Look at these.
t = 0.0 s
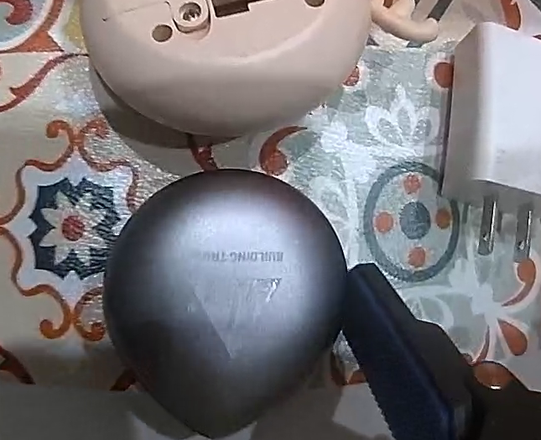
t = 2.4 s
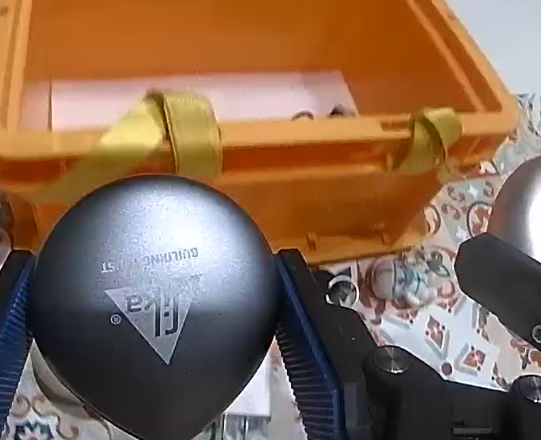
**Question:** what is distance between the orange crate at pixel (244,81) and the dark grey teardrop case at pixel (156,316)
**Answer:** 35.5 centimeters.

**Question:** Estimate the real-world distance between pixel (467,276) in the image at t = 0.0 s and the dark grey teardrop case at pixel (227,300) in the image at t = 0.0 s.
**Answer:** 7.6 centimeters.

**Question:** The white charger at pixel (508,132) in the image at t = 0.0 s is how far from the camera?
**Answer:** 12.3 centimeters.

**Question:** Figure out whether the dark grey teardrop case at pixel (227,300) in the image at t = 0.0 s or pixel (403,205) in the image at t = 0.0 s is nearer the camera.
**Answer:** The dark grey teardrop case at pixel (227,300) in the image at t = 0.0 s.

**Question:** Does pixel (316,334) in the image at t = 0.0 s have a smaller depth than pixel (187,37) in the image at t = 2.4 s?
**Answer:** Yes.

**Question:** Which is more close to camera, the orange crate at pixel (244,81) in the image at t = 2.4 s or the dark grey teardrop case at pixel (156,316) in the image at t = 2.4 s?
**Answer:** The dark grey teardrop case.

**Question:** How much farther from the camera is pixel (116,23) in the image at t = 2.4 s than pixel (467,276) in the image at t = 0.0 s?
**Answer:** 20.1 centimeters.

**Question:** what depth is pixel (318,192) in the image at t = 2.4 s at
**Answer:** 29.4 centimeters.

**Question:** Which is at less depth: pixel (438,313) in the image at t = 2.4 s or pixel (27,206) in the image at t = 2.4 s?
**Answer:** Pixel (27,206) in the image at t = 2.4 s.

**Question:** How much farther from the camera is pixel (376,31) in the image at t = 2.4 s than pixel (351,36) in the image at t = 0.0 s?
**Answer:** 28.1 centimeters.

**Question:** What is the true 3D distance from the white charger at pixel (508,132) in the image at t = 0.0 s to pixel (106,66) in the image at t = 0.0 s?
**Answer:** 10.1 centimeters.

